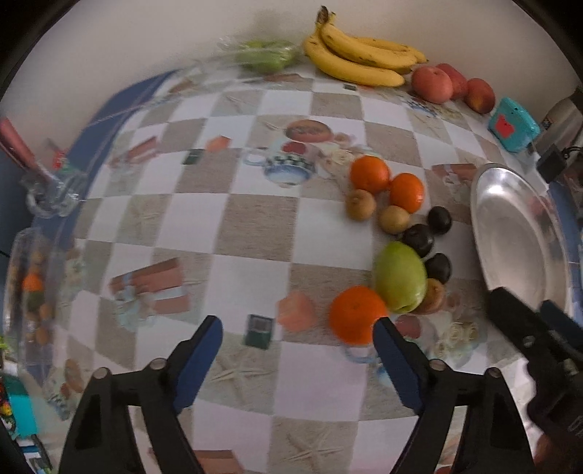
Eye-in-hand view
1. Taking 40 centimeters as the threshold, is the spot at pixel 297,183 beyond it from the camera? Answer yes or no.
no
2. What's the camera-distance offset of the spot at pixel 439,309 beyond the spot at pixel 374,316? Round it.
3 centimeters, approximately.
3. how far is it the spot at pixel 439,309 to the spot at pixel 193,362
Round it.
Around 18 centimeters.
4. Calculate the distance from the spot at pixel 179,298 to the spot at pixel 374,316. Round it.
~15 centimeters
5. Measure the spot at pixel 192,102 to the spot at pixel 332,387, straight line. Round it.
My estimate is 39 centimeters.
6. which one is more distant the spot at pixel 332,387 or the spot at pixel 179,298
The spot at pixel 179,298, it's more distant.
